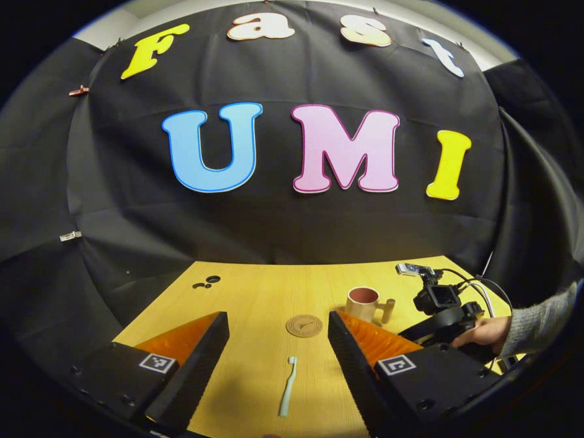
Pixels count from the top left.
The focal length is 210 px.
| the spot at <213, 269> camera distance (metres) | 0.718 |
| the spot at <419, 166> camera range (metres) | 0.611 |
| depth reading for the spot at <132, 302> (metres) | 0.606 |
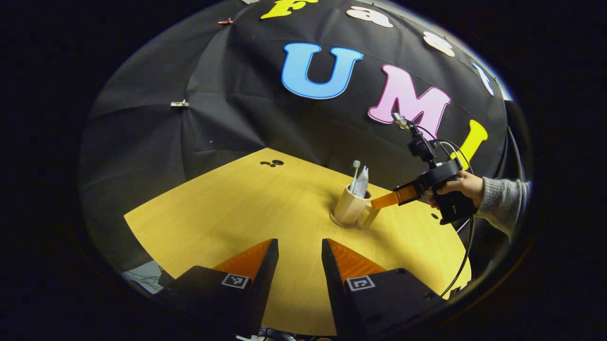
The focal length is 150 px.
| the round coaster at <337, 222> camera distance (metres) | 0.375 |
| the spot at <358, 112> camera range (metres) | 0.536 |
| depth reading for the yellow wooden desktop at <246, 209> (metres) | 0.340 |
